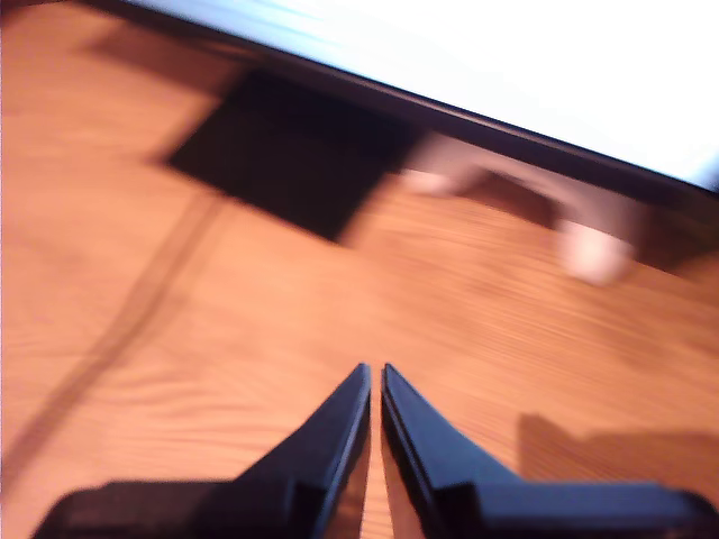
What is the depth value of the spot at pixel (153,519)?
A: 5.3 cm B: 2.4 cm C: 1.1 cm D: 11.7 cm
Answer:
A
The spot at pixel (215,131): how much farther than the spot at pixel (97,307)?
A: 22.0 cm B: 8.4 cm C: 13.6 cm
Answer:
B
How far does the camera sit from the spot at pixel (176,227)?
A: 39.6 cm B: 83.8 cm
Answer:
A
